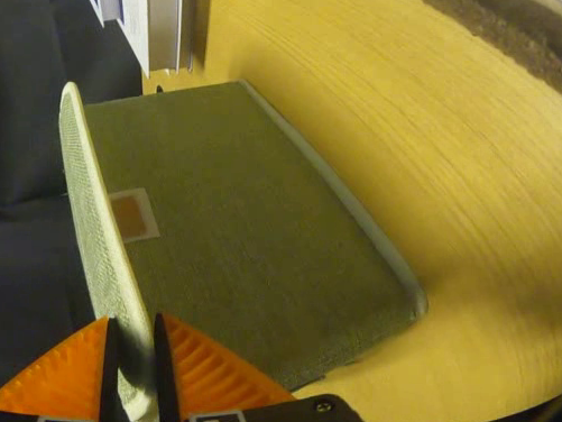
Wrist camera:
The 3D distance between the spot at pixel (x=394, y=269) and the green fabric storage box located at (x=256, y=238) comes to 8.5 centimetres.
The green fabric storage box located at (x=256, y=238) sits 20.0 centimetres from the camera.
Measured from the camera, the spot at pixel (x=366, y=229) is 22.3 centimetres away.
